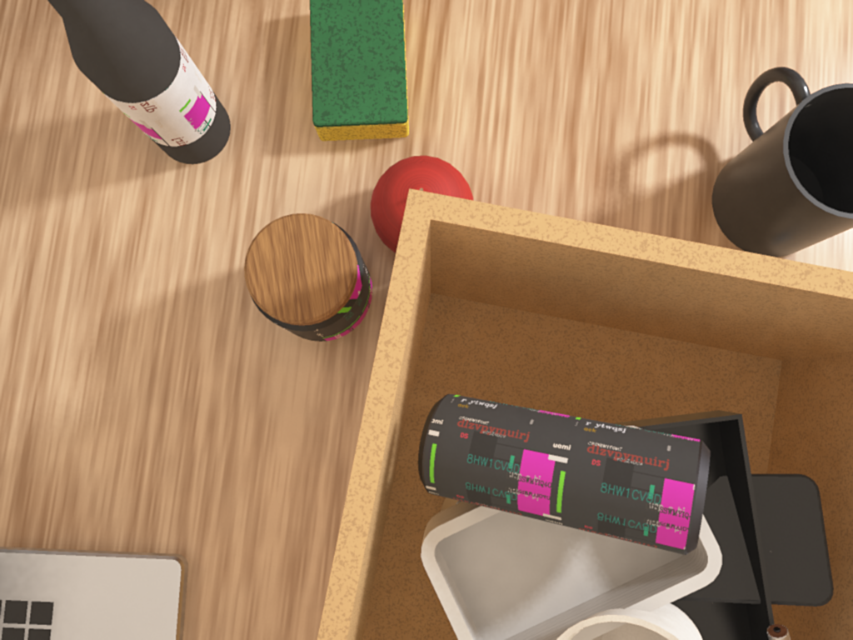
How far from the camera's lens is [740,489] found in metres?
0.404

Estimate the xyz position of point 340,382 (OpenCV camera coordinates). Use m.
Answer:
(-0.067, 0.049, 0.546)

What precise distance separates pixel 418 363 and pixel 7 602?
346mm

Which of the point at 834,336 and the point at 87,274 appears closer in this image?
the point at 834,336

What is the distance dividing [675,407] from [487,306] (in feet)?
0.531

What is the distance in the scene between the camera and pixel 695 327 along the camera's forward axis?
1.560ft

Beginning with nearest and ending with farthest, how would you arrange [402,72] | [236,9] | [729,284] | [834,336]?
1. [729,284]
2. [834,336]
3. [402,72]
4. [236,9]

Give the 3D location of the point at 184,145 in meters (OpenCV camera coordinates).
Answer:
(-0.181, -0.131, 0.530)

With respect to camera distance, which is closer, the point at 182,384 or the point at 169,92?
the point at 169,92

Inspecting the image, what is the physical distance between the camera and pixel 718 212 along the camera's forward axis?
55.2 centimetres

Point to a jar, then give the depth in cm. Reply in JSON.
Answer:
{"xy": [308, 277], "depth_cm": 45.5}

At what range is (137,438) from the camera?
541 millimetres

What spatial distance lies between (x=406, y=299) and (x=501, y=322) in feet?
0.746

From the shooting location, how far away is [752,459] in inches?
21.00

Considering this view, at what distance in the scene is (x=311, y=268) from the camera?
1.496 ft

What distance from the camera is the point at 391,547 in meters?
0.527

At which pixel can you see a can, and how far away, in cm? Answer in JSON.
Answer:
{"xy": [567, 471], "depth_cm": 32.4}

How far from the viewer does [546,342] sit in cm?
54.6

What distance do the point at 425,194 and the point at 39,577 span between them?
1.368 ft
